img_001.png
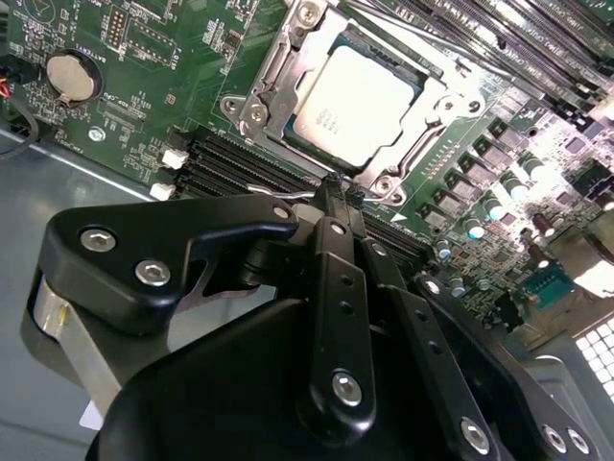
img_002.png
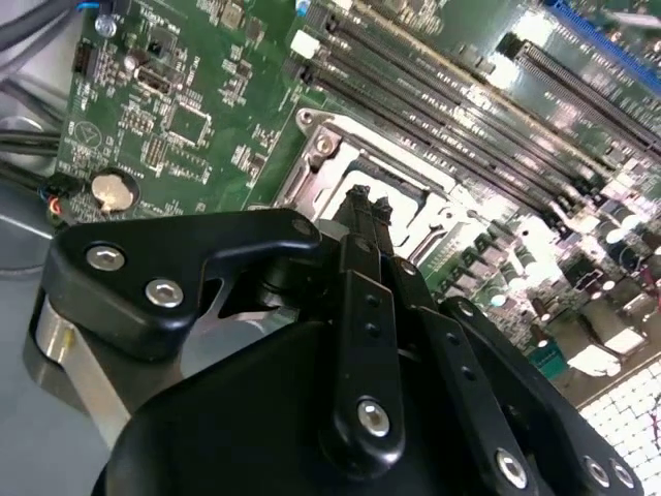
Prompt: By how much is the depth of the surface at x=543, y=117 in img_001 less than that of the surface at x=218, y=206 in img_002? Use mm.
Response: 39 millimetres.

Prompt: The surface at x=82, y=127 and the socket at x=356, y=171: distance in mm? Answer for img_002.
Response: 128 millimetres.

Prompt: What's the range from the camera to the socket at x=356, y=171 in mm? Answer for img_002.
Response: 186 millimetres.

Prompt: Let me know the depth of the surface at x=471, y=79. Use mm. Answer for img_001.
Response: 160 millimetres.

